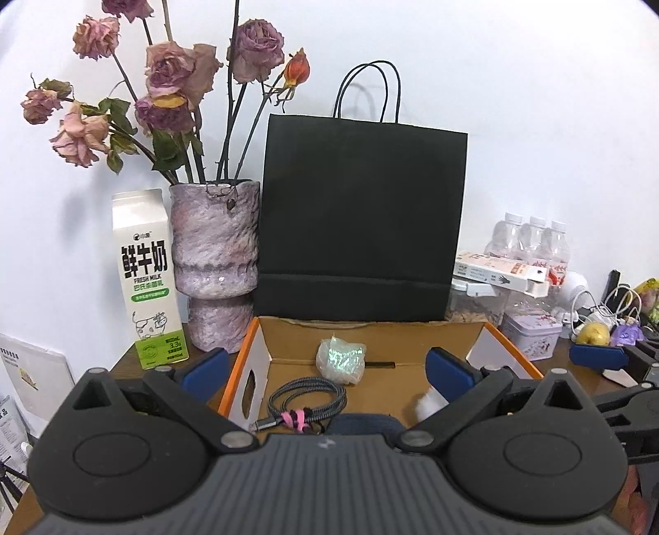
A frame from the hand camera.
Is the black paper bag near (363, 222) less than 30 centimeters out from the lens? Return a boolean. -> false
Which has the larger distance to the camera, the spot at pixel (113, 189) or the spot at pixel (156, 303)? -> the spot at pixel (113, 189)
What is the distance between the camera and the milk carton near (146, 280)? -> 33.1 centimeters
